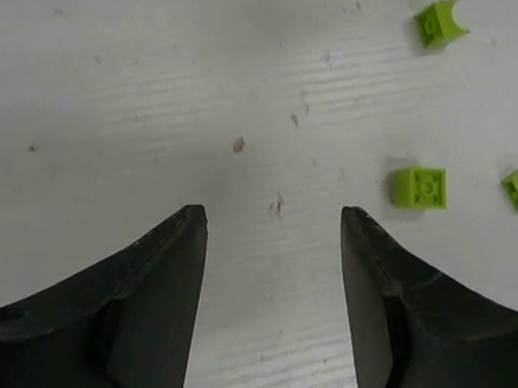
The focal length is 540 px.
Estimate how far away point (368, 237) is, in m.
0.12
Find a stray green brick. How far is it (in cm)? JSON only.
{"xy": [421, 186], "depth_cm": 20.8}
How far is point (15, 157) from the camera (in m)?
0.18
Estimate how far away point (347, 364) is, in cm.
20.4
